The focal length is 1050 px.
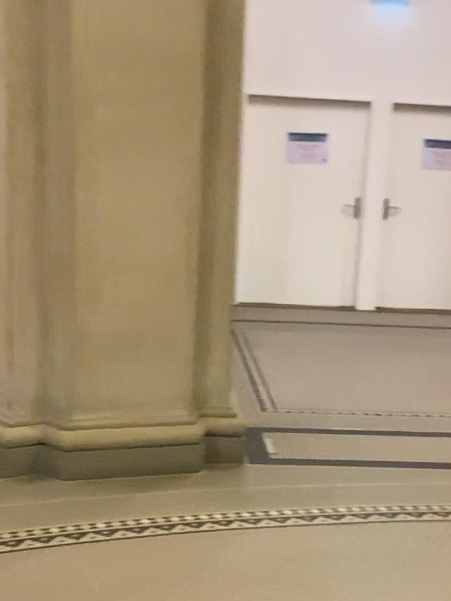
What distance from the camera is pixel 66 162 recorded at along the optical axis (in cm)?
472

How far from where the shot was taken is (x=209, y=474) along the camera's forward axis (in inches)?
191

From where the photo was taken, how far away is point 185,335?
4.94 m

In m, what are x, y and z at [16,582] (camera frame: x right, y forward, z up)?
(-0.72, 3.58, -0.98)

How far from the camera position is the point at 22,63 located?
185 inches

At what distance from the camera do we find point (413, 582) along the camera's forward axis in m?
3.70

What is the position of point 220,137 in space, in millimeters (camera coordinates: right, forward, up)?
(-23, 5006, 755)

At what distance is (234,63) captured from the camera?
4.98m

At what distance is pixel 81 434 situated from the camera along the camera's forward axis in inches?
191

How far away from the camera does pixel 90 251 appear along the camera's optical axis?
4768 mm

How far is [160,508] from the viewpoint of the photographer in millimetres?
4365
